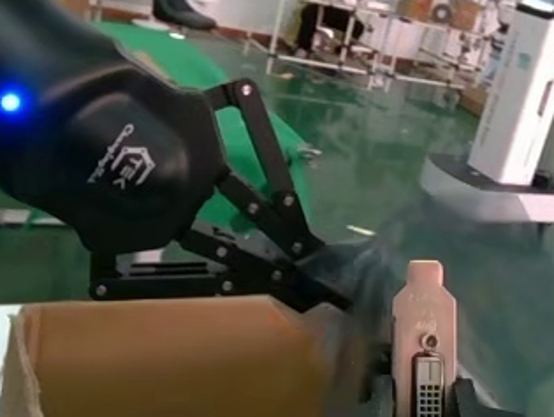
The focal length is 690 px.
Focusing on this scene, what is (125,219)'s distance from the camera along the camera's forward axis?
0.297 meters

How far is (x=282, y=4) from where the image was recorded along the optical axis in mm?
5847

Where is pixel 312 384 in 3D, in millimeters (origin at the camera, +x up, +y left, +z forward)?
(-162, -34, 659)

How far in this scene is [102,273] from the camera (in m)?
0.312

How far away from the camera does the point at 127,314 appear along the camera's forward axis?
564mm

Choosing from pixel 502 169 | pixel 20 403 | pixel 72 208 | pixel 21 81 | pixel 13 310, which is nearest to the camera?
pixel 21 81

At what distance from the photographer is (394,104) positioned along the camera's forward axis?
5382mm

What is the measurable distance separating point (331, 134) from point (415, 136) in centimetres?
70.3

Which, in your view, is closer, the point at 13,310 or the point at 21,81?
the point at 21,81

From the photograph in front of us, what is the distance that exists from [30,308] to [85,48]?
12.01 inches

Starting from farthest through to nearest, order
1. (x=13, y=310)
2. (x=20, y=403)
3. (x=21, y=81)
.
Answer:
(x=13, y=310) → (x=20, y=403) → (x=21, y=81)

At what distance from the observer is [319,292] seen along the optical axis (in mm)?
324

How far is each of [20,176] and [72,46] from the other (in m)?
0.054

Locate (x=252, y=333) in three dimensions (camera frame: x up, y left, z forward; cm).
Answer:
(-10.5, 1.9, 61.1)

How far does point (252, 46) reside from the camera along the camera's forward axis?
6.245m

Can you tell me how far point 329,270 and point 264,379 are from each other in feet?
1.108

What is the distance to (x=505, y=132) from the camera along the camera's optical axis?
10.267 ft

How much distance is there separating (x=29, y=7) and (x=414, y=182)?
3654mm

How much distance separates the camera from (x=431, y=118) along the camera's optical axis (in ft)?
17.238

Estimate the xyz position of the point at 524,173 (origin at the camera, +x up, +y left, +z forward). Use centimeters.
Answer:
(16.6, -120.6, 323.5)

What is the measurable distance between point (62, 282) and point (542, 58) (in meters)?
2.181
